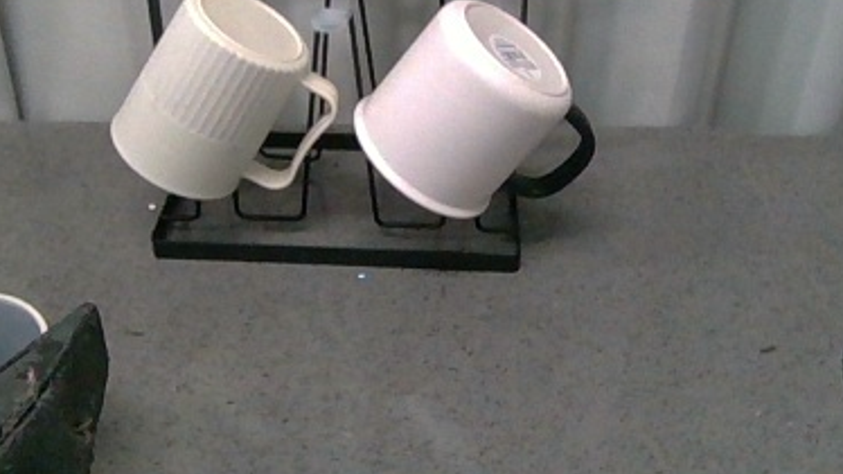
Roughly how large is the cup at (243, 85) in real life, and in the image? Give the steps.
Actual span ~ 11.7 cm
Edge pixels: (179, 196), (283, 16)
Span in the image = sqrt((283 - 179)**2 + (196 - 16)**2) = 208 px
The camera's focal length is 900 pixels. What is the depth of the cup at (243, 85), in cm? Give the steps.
Depth = focal length * actual span / span in the image = 900 * 11.7 / 208 = 50.6 cm
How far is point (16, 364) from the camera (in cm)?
8.5
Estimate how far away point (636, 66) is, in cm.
69.3
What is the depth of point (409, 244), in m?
0.56
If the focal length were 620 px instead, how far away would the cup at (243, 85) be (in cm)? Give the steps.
Depth = focal length * actual span / span in the image = 620 * 11.7 / 208 = 34.9 cm
